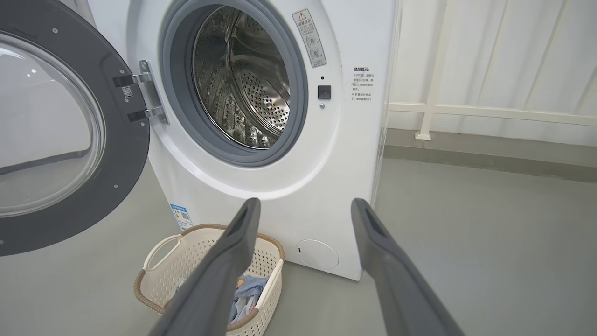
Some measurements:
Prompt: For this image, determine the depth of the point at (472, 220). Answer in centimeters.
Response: 71.1

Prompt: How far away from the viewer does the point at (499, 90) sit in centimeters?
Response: 90.6

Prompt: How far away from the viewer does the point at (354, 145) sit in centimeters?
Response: 37.3

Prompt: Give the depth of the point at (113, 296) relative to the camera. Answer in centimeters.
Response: 56.8

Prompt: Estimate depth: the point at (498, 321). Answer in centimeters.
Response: 45.5

